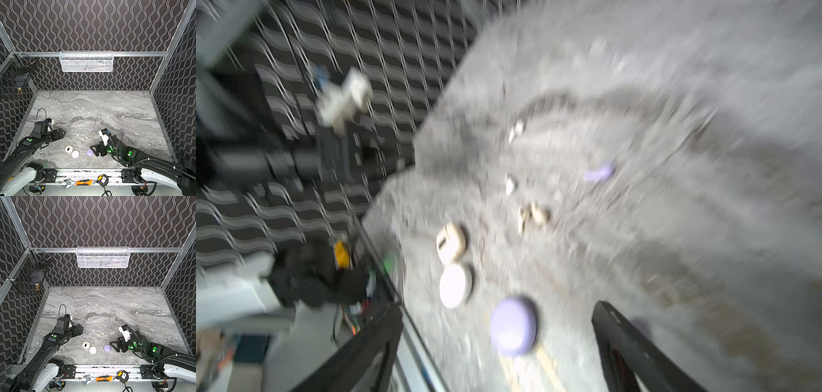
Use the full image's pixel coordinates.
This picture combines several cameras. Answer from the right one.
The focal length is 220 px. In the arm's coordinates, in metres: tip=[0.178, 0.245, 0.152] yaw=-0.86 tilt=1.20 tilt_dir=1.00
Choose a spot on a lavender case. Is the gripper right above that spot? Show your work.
Lavender case: pixel (513, 328)
Where the gripper would land: (592, 339)
Error right in the image ≈ -0.072 m
Error up in the image ≈ 0.012 m
Image right, in the arm's axes = (cos(yaw), sin(yaw)) = (cos(-0.86), sin(-0.86)) = (0.652, -0.758)
Image up, in the arm's axes = (-sin(yaw), cos(yaw)) = (0.758, 0.652)
Move = error right * image right + error up * image up = -0.072 * (0.652, -0.758) + 0.012 * (0.758, 0.652) = (-0.038, 0.062) m
Target = tip + move = (0.178, 0.245) + (-0.038, 0.062) = (0.140, 0.307) m
Distance to move = sqrt((-0.038)^2 + 0.062^2) = 0.073 m
Lined up (within 0.02 m)? 0.073 >= 0.02, so no
